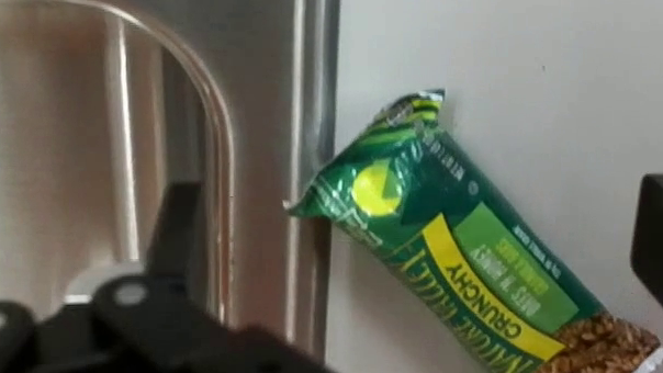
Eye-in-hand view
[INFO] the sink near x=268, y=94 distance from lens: 0.240 m.
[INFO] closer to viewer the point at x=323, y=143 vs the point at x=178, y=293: The point at x=178, y=293.
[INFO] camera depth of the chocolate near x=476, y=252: 0.253 m.
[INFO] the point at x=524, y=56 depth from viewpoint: 0.248 m.
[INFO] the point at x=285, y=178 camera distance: 0.253 m.
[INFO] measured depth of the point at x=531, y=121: 0.257 m.
